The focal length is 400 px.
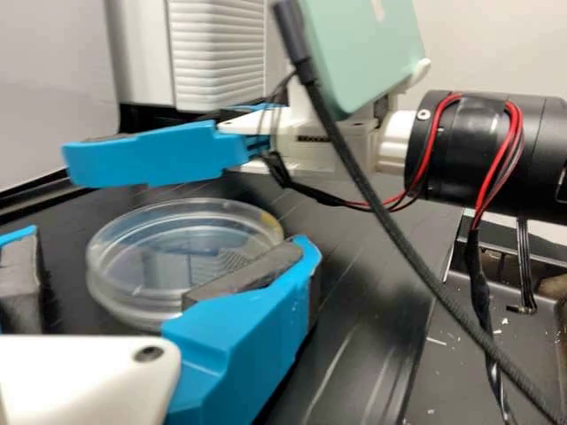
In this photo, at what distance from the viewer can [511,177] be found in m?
0.153

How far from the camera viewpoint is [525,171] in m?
0.150

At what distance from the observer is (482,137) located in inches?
6.10

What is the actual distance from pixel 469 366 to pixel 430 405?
0.186ft

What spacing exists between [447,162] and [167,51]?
1.025ft

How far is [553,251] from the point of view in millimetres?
430

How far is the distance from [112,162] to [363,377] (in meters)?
0.165

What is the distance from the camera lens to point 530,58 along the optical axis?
0.517 m

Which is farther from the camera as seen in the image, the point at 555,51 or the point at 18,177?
the point at 555,51

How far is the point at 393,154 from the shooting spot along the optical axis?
0.181 meters

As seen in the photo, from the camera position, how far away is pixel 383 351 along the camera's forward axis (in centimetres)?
14.7

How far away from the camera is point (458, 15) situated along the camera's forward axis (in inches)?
21.30

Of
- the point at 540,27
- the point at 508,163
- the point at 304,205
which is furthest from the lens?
the point at 540,27

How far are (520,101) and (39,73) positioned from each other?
1.038ft

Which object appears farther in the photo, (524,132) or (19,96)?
(19,96)

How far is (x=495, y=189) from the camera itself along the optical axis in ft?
0.493

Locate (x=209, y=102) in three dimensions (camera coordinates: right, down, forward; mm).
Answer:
(-71, -108, 403)

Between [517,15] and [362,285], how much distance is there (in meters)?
0.504

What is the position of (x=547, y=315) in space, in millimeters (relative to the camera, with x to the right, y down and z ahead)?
(250, 100, 375)

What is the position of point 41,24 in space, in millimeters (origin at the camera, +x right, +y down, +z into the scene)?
(-177, -137, 295)

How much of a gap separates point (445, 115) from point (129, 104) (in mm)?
339

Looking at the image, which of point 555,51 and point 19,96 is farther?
point 555,51

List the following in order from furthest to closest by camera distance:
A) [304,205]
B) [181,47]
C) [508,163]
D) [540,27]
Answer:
1. [540,27]
2. [181,47]
3. [304,205]
4. [508,163]
